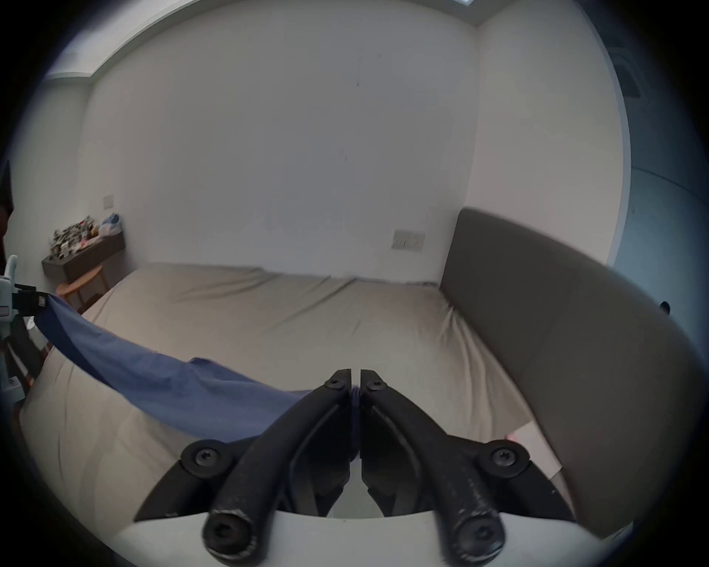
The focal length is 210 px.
please estimate depth for the surface at [169, 269] Answer: About 0.969 m from the camera.
distance from camera to the surface at [391, 227]? Answer: Roughly 1.072 m from the viewpoint.
Tell me how far into the scene the surface at [381, 322] sits, measured from the camera. Answer: About 0.857 m.
Please tell me the depth of the surface at [443, 246] as seen from the camera. Answer: Maybe 1.139 m.
Find the distance between the surface at [340, 190] and the camera. Answer: Roughly 0.968 m from the viewpoint.
Estimate the camera's range to the surface at [496, 139]. Answer: 0.700 m, roughly.
Estimate how far the surface at [443, 246] lies from the surface at [381, 322] in the physical scene. Answer: Roughly 0.622 m in a straight line.
Estimate the camera's range to the surface at [514, 375]. Answer: About 0.558 m.
